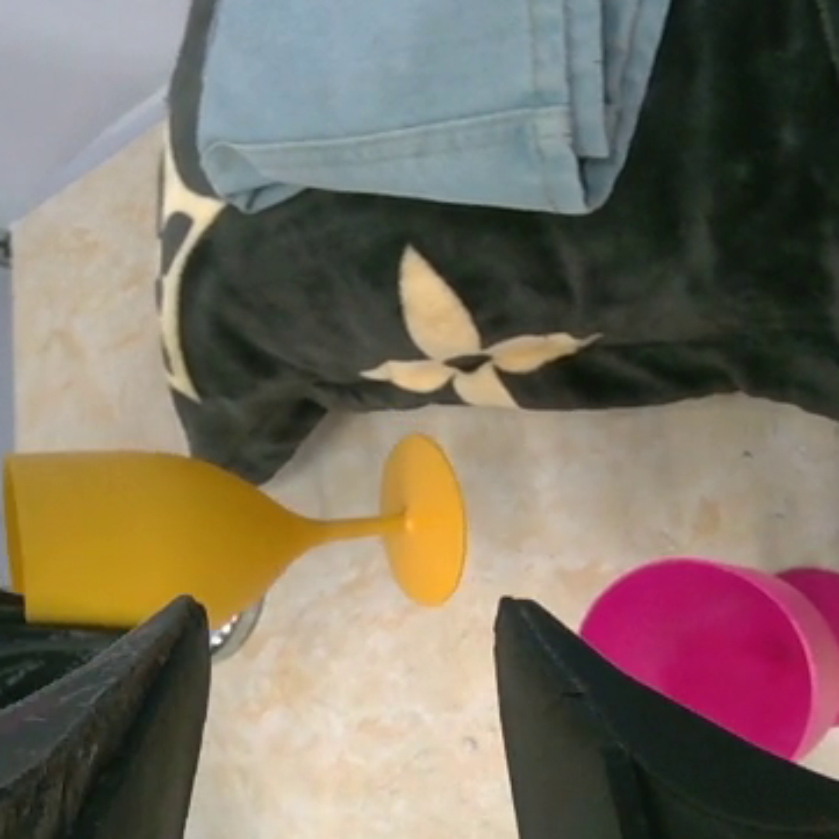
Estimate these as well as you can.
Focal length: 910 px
Splitting the image down the middle and listing items per half, on which half's list, right or left, does the yellow goblet not appear? right
Which direction in the camera image, right or left, would you advise sending the gripper so it ends up nearer the yellow goblet? left
